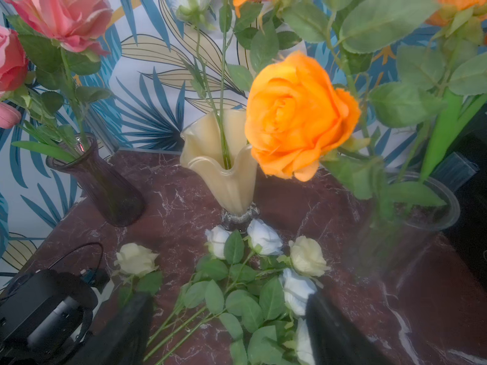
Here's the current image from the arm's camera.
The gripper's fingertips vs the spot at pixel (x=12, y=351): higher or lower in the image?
The gripper's fingertips are higher in the image.

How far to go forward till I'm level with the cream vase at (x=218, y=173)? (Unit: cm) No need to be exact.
22cm or so.

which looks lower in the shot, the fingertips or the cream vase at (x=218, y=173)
In the shot, the fingertips appear lower than the cream vase at (x=218, y=173).

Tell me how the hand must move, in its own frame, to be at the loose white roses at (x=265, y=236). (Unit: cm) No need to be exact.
You'd move 7cm to the right, 17cm down and 25cm forward.

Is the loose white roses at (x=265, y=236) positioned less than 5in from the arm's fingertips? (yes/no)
no

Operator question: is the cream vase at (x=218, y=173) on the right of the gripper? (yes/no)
no

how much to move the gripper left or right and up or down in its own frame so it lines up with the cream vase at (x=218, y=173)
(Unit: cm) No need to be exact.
The sideways and vertical offset from the gripper's axis to the cream vase at (x=218, y=173) is 2cm to the left and 4cm down.

